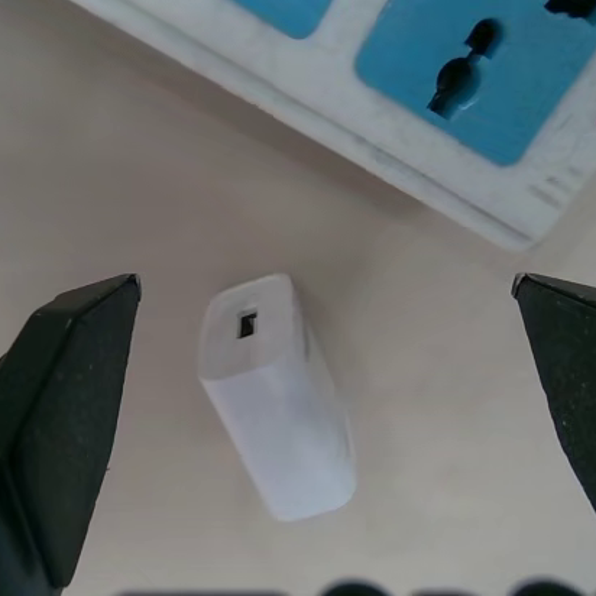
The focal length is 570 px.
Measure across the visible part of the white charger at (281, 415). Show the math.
True span ≈ 5.6 cm
Edges: (229, 290), (322, 512)
Apparent span = √((322 − 229)² + (512 − 290)²) = 241 px
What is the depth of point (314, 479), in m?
0.127
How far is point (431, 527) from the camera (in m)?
0.159
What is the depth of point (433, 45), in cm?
9.5
